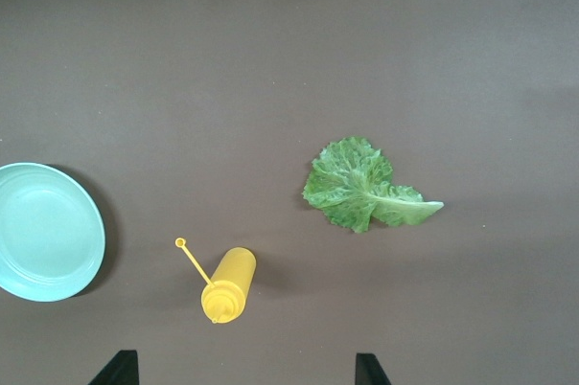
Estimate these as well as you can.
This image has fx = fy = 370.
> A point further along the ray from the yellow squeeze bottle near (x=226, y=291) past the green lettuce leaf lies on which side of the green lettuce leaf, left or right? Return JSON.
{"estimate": "right"}
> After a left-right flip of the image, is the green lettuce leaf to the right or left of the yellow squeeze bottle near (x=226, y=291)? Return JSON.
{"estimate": "left"}
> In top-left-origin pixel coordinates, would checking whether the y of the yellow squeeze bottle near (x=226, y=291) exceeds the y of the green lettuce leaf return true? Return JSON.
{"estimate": "yes"}
